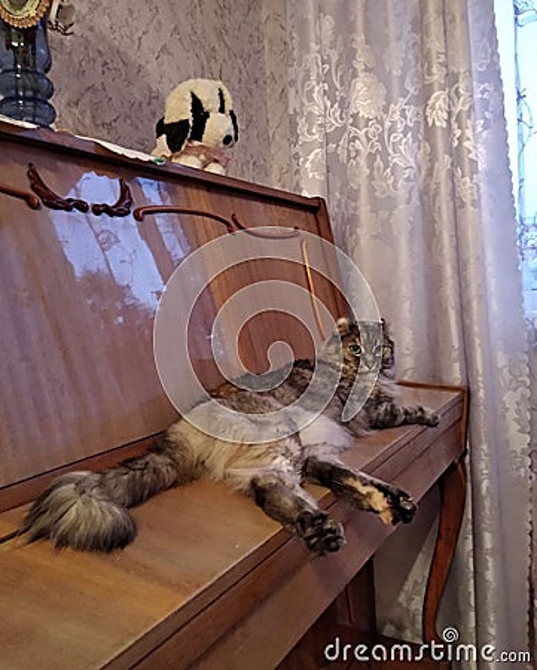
1. How about the black and white panda plush toy located at (198, 125), does it exceed 0.26 m across?
no
2. Give the depth of the black and white panda plush toy located at (198, 125) relative to the camera. No need to be exact.
approx. 1.9 m
